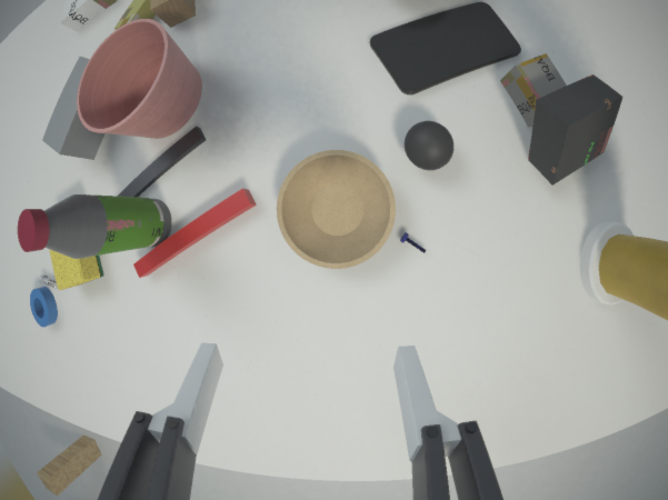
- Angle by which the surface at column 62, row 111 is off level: 0 deg
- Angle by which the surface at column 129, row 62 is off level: 83 deg
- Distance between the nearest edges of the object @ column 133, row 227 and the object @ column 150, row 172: 0.4 inches
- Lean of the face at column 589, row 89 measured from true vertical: 54 deg
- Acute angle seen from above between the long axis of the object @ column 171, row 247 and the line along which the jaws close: 28 deg
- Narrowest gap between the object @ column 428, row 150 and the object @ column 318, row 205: 1.1 inches
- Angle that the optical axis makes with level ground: 83 deg
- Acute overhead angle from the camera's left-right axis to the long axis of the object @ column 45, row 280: 10 deg
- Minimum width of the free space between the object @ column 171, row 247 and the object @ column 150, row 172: 2.6 inches
